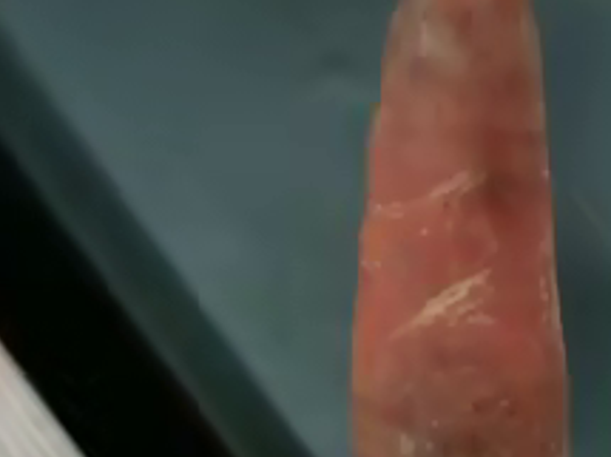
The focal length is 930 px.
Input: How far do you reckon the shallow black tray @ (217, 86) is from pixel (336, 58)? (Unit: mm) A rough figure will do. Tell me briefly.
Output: About 31mm apart.
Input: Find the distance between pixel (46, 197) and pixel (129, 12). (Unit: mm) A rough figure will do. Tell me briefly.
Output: Roughly 52mm.
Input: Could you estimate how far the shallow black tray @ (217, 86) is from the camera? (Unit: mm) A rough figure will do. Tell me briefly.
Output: Approximately 245mm.
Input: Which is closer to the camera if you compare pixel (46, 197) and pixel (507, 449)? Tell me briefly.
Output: Pixel (507, 449).
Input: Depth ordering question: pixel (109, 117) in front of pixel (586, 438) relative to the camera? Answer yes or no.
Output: No
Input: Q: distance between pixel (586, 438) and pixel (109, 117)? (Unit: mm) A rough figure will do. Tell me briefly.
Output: 146mm or so.
